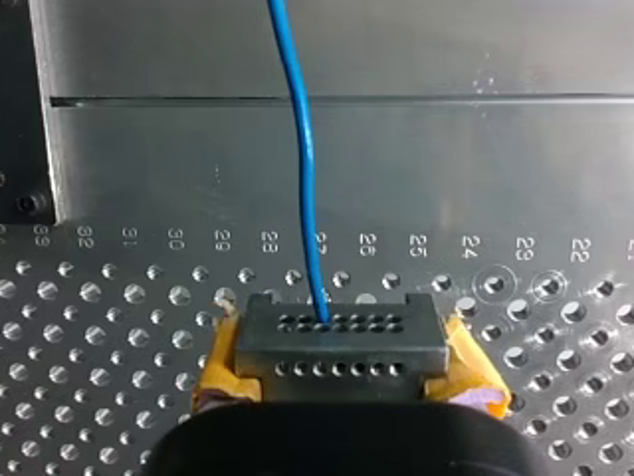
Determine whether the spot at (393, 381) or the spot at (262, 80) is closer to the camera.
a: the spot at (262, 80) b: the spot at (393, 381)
b: the spot at (393, 381)
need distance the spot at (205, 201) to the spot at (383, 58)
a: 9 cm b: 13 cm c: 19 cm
a: 9 cm
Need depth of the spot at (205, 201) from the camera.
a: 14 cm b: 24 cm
b: 24 cm
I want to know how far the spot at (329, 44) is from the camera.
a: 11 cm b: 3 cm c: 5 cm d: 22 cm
d: 22 cm
